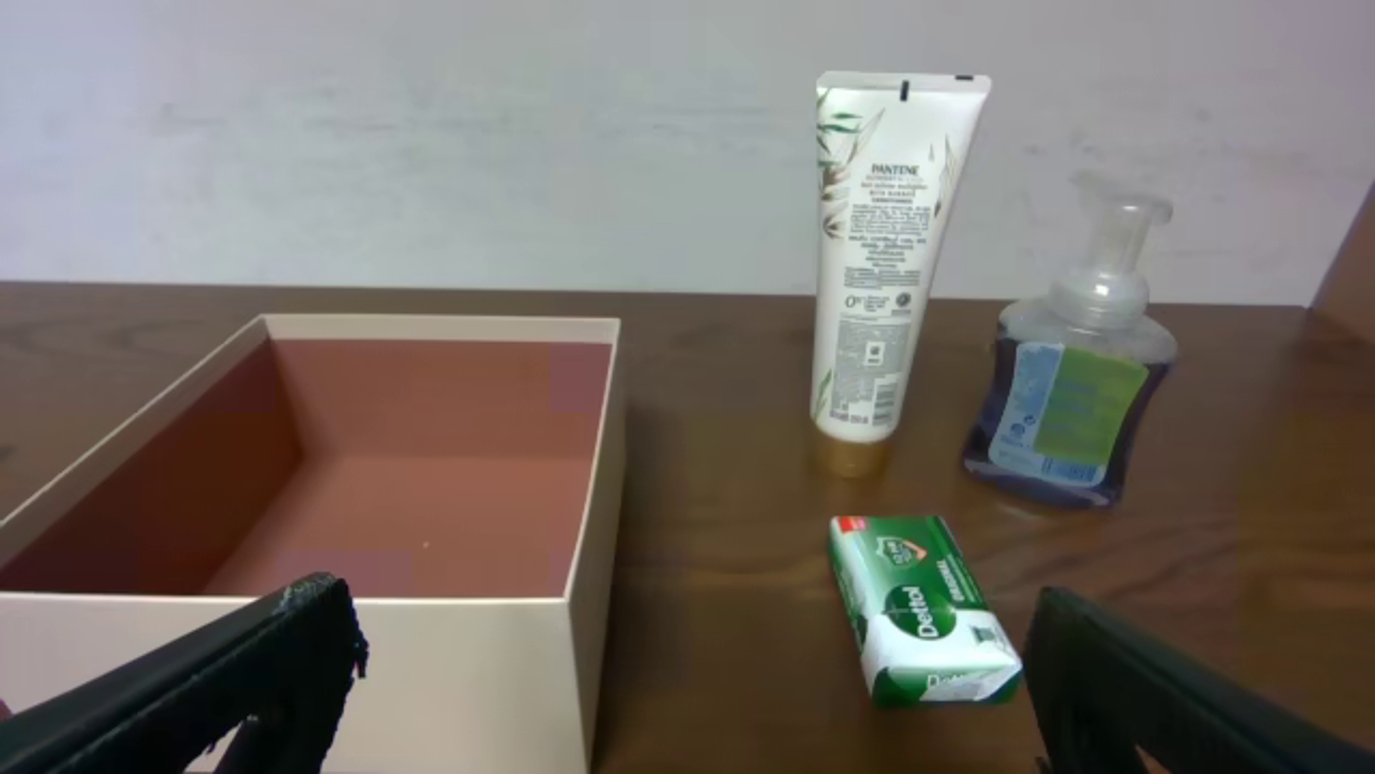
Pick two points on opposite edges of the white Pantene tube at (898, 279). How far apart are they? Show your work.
Actual size ≈ 17.8 cm
Edge pixels: (896, 421), (903, 75)
Size in the image = √((903 − 896)² + (421 − 75)²) = 346 px
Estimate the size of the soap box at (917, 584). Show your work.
Actual size ≈ 8.4 cm
Edge pixels: (898, 517), (951, 701)
Size in the image = √((951 − 898)² + (701 − 517)²) = 191 px
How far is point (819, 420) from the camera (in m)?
0.395
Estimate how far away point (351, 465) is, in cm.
40.0
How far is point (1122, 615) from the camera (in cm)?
31.3
